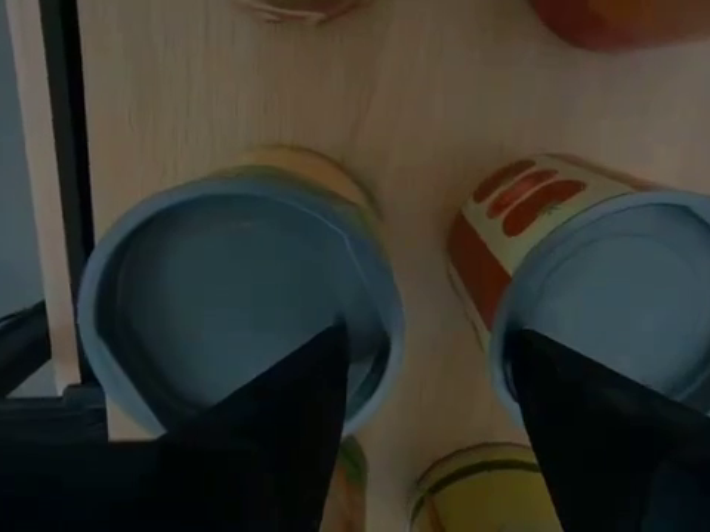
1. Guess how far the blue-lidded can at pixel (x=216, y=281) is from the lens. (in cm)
9.7 cm
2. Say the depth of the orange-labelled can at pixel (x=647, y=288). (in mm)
99 mm
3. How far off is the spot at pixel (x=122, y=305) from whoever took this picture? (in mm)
100 mm
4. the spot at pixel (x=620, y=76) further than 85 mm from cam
yes
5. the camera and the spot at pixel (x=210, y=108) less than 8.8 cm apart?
no
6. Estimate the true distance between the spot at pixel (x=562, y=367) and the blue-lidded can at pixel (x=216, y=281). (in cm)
6.7 cm
